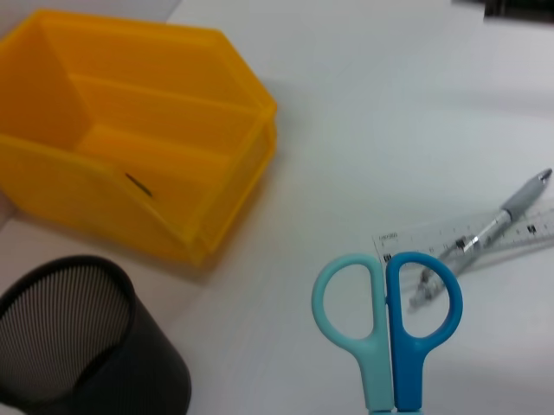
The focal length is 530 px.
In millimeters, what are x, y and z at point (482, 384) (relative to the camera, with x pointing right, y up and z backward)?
(123, -102, -309)

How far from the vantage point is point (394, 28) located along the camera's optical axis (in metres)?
0.539

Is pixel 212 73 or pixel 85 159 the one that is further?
pixel 212 73

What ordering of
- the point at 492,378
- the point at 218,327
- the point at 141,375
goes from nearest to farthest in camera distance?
the point at 141,375 → the point at 492,378 → the point at 218,327

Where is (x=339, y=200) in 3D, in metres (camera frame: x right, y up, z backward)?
(0.054, 0.008, -0.413)

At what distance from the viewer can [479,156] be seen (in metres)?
0.415

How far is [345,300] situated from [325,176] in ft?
0.379

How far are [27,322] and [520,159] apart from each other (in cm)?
35.8

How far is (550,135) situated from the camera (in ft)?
1.361

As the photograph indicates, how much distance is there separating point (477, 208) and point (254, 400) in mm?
207

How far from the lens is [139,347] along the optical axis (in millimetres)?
269

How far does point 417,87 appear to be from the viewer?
1.564ft

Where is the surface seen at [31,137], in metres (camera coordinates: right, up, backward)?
(-0.204, 0.062, -0.455)

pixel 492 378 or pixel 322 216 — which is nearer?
pixel 492 378

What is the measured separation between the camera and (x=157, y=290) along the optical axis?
39.2cm

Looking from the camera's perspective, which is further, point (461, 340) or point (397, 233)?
point (397, 233)

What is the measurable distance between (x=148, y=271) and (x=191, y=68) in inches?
6.21

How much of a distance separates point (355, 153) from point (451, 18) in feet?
0.660

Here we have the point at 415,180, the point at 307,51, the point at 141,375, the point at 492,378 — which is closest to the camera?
the point at 141,375

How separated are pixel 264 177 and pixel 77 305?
0.189 meters

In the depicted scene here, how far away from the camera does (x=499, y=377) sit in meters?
0.310

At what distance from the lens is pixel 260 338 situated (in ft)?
1.156

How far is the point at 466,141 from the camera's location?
42.7cm
